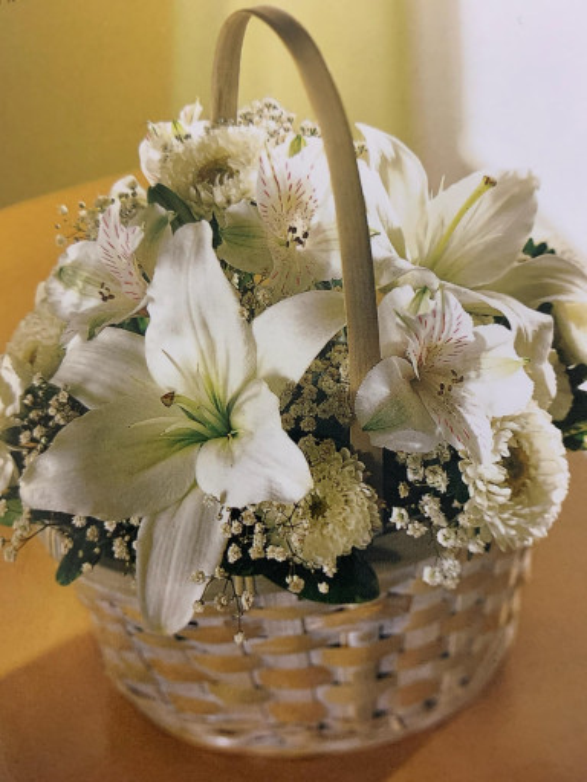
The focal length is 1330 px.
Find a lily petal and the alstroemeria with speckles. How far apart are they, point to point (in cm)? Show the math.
Lily petal: pixel (196, 319), depth ~ 55.7 cm
Alstroemeria with speckles: pixel (286, 222), depth ~ 59.9 cm
Gap across the image ~ 5.9 cm
Depth gap = 59.9 - 55.7 = 4.2 cm
Total distance = sqrt(gap across the image**2 + depth gap**2) = sqrt(5.9**2 + 4.2**2) = 7.2 cm
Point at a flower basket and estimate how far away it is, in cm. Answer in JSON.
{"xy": [314, 660], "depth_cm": 59.8}
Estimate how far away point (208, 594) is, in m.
0.57
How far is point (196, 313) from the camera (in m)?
0.56
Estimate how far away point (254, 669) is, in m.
0.60
